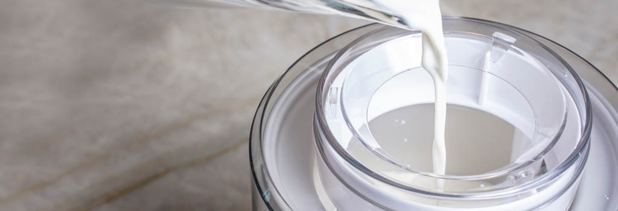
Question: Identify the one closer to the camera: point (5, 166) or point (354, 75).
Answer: point (354, 75)

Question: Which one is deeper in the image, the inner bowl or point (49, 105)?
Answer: point (49, 105)

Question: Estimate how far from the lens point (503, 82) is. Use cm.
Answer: 49.2cm

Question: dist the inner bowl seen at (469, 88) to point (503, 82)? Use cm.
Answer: 1.9cm

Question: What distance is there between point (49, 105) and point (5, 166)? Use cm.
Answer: 5.1cm

